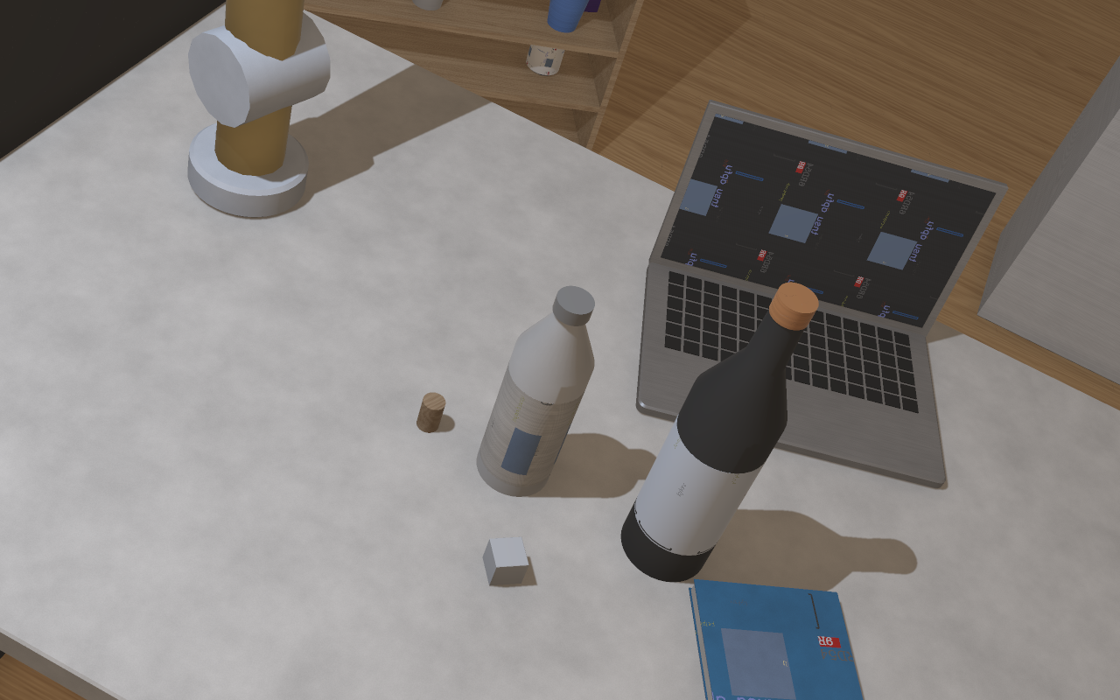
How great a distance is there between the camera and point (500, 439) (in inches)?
42.02

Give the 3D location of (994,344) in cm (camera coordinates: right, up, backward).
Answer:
(93.1, 1.2, -279.9)

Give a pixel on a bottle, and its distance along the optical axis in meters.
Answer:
[717,446], 0.965 meters

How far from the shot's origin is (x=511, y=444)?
1062 millimetres

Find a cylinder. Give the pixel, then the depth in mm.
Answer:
(430,412), 1110 mm

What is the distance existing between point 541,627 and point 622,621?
69mm

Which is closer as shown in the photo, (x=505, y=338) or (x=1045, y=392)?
(x=505, y=338)

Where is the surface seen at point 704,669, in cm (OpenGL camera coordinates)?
(11.5, -25.3, -103.3)

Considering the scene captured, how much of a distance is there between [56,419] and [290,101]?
354 mm

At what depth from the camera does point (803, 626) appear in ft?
3.524

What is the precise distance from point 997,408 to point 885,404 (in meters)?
0.142

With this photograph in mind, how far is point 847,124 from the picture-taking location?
3245 millimetres

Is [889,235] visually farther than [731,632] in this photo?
Yes

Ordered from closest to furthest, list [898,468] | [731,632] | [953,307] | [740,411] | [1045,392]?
1. [740,411]
2. [731,632]
3. [898,468]
4. [1045,392]
5. [953,307]

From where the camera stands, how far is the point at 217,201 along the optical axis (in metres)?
1.237

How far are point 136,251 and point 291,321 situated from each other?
0.157 metres

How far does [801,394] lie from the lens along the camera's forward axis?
1266 millimetres

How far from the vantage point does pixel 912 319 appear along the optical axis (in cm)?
136.5

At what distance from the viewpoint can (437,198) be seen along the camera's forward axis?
1343 mm
